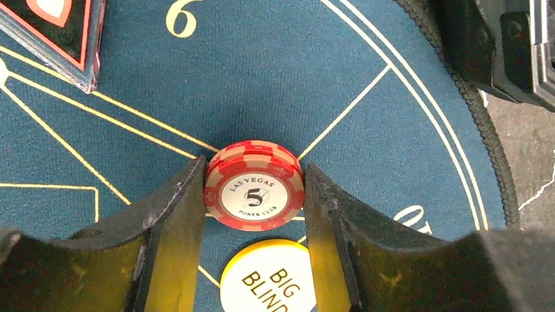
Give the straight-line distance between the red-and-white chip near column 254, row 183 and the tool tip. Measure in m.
0.015
